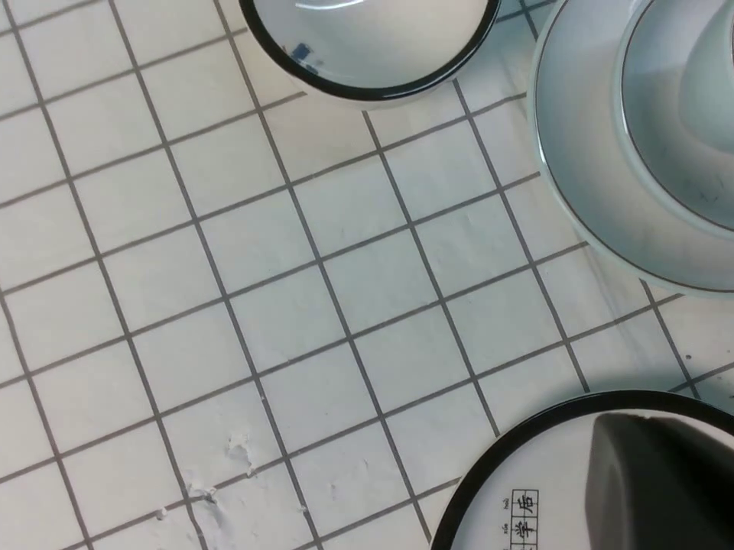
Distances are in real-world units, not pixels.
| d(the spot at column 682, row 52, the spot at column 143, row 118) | 25.6 cm. |
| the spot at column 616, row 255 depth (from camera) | 31.2 cm. |
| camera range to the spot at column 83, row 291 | 32.4 cm. |
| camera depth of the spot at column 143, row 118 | 33.4 cm. |
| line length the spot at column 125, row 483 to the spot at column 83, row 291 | 9.0 cm. |
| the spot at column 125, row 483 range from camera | 31.4 cm. |
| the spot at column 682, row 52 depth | 32.2 cm. |
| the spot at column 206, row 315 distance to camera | 32.4 cm. |
